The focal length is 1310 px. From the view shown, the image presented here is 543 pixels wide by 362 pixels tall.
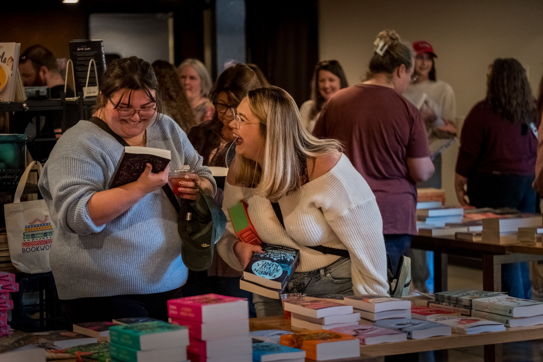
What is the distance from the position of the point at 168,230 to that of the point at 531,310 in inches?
50.0

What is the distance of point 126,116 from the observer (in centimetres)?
437

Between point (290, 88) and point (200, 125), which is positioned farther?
point (290, 88)

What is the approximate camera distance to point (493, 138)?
30.8 ft

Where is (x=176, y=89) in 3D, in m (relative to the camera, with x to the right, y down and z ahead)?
(-0.63, -0.61, 8.76)

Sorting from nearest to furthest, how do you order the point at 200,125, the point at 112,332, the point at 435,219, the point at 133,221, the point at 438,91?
1. the point at 112,332
2. the point at 133,221
3. the point at 200,125
4. the point at 435,219
5. the point at 438,91

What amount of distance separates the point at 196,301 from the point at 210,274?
105 inches

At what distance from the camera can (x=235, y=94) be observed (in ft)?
20.9

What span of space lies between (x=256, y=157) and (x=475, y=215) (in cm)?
387

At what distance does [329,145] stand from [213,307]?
71.6 inches

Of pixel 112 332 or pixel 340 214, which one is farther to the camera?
pixel 340 214

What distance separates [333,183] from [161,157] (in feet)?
2.86

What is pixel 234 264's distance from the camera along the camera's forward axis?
5314mm

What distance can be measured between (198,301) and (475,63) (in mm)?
10252

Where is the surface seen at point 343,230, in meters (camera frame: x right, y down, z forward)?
(0.26, 0.18, 4.71)

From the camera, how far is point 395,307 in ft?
14.0

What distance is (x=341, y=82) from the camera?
33.0 feet

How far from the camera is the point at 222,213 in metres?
4.77

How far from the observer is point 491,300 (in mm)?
4592

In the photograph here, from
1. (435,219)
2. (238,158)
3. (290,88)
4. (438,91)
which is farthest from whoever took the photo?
(290,88)

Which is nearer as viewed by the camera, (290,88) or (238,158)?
(238,158)

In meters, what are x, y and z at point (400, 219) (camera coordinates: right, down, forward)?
(0.67, 0.20, 6.84)

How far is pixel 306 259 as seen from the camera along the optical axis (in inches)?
190
